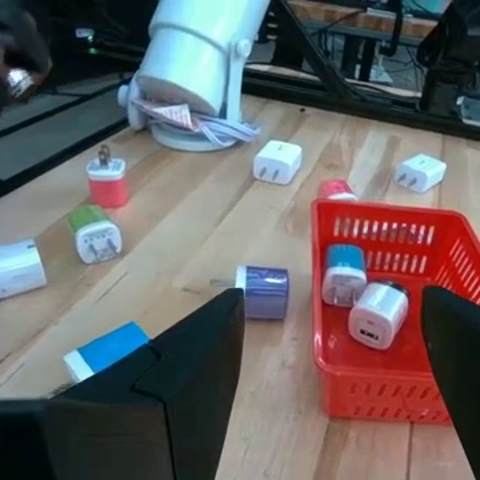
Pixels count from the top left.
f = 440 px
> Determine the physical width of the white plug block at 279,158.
approximately 4.6 cm
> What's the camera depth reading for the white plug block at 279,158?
approximately 43.8 cm
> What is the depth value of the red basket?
approximately 33.0 cm
